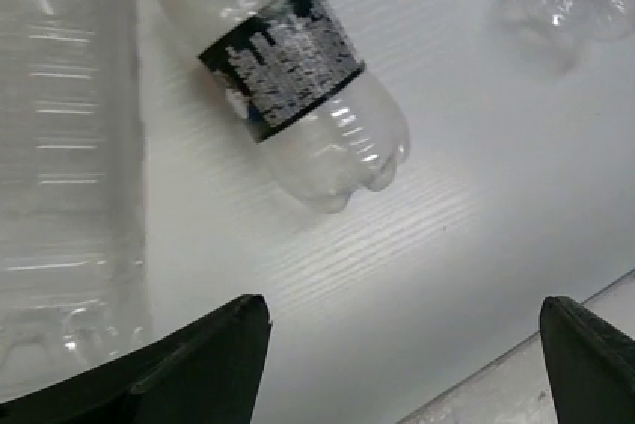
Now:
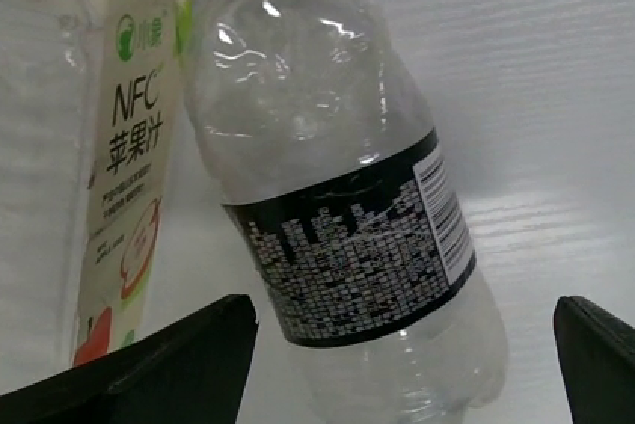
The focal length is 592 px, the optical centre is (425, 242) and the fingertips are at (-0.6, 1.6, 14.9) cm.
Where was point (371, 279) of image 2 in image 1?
[314, 60]
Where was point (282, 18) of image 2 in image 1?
out of view
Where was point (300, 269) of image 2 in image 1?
[269, 67]
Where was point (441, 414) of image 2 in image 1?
[380, 154]
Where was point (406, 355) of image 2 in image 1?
[348, 112]
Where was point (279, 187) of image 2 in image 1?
[239, 17]
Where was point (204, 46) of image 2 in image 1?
out of view
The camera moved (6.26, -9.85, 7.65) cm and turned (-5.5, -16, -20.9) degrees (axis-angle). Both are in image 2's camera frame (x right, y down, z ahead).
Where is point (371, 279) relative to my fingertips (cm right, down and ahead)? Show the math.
Same point in image 1: (314, 60)
Lens distortion: small
With the camera's turn undone = (314, 60) rotated by (5.5, 16, 20.9) degrees = (562, -3)
Parallax in y = -3 - 279 = -282 px
Pixels from centre = -3 - 242 = -245 px
Depth = (focal length * move down - pixels from centre * move ahead) / parallax = (592 * (-9.85) - (-245) * 7.65) / (-282) = (-5831.2 - (-1874.25)) / (-282) = -3956.95 / (-282) = 14.0 cm
Right of the camera = (x - centre x) * depth / focal length = (371 - 425) * 14.0 / 592 = -1.3 cm
Down from the camera = (y - centre y) * depth / focal length = (279 - 242) * 14.0 / 592 = 0.9 cm
Offset = (right, down, depth) - fingertips = (-1.3, 0.9, 14.0) - (-0.6, 1.6, 14.9) = (-0.7, -0.7, -0.9) cm
Between the fingers? maybe
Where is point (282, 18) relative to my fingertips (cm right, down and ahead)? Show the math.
Same point in image 1: out of view, so can't triangulate
Depth by eye ≈ 13.0 cm
Right of the camera = (x - centre x) * depth / focal length = (282 - 425) * 13.0 / 592 = -3.1 cm
Down from the camera = (y - centre y) * depth / focal length = (18 - 242) * 13.0 / 592 = -4.9 cm
Offset = (right, down, depth) - fingertips = (-3.1, -4.9, 13.0) - (-0.6, 1.6, 14.9) = (-2.5, -6.5, -1.9) cm
Between the fingers? no
